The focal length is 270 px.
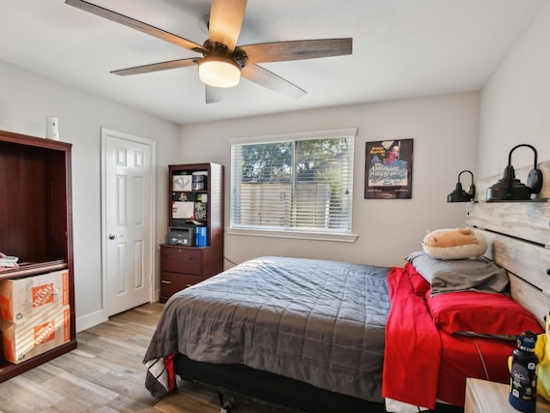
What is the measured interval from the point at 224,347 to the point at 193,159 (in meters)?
3.00

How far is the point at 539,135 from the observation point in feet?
5.25

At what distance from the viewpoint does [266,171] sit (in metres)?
3.65

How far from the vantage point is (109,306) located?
10.1 ft

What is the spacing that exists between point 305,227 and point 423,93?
6.32 feet

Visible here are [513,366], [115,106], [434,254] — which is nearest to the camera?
[513,366]

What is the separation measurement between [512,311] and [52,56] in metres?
3.46

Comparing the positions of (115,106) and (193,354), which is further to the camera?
(115,106)

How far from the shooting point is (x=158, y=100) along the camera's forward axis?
305 centimetres

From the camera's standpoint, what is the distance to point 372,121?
3101mm

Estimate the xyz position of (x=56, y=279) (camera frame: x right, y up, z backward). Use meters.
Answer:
(-1.88, -0.62, -2.31)

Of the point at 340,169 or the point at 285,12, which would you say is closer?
the point at 285,12

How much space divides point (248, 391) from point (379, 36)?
244cm

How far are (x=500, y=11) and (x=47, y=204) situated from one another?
12.3 feet

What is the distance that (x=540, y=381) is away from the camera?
3.37 ft

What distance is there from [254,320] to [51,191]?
2.31m

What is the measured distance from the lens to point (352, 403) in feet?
4.86

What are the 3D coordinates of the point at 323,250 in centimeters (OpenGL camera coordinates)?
(59, -53, -334)

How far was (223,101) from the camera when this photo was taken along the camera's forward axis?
3058 millimetres

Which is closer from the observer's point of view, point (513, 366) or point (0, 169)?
point (513, 366)

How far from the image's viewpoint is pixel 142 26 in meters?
1.33

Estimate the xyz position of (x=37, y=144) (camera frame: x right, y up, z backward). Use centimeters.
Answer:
(-195, 51, -219)

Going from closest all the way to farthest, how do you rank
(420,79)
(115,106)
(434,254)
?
(434,254) < (420,79) < (115,106)
